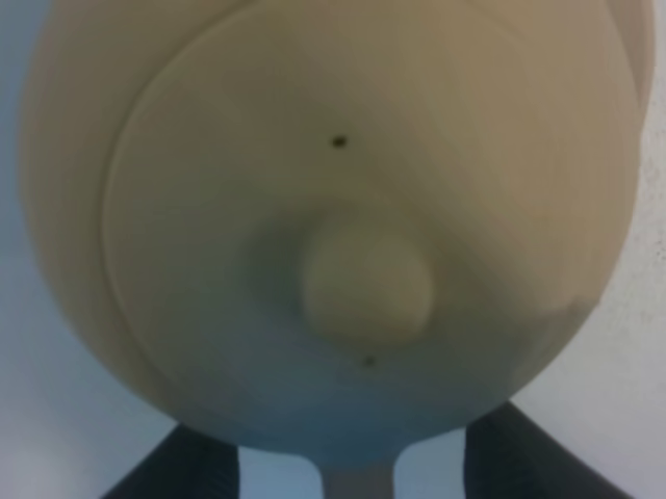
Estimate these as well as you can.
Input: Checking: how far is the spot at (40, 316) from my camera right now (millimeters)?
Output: Approximately 177 millimeters.
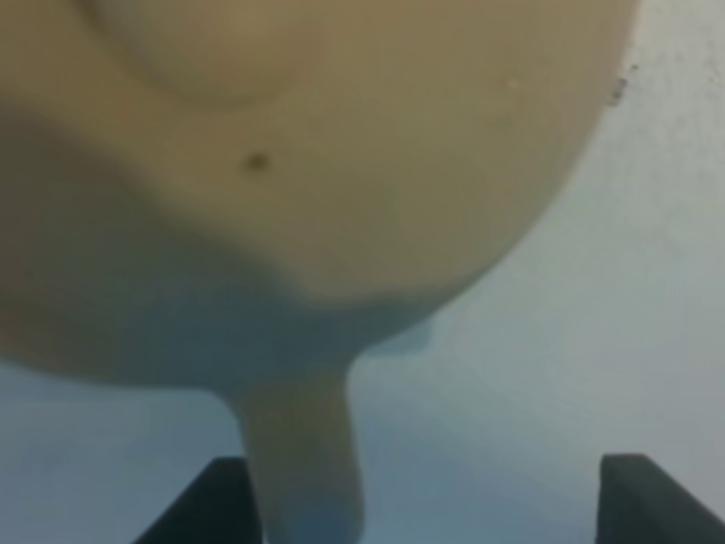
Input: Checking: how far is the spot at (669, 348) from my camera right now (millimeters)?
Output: Approximately 182 millimeters.
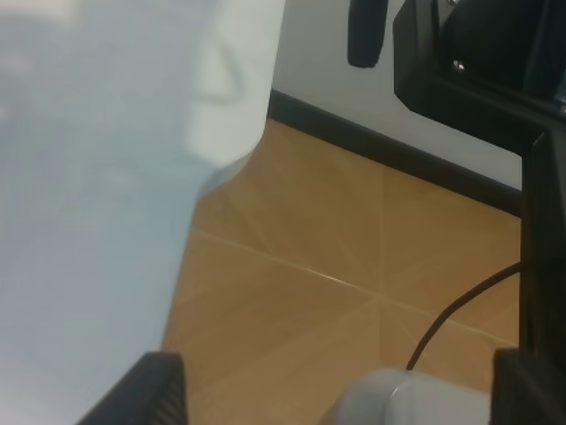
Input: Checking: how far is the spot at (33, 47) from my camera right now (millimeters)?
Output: Approximately 361 millimeters.
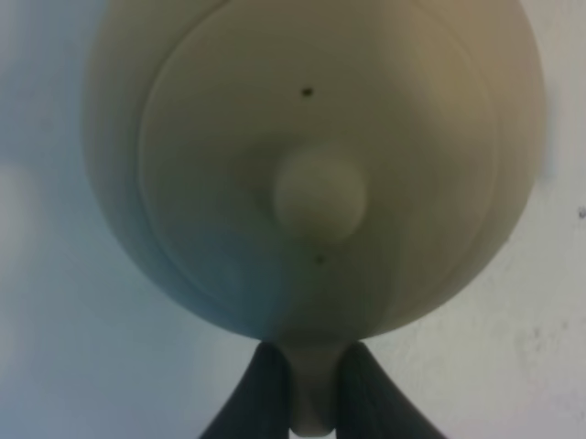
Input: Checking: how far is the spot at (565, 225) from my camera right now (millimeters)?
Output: Approximately 187 millimeters.
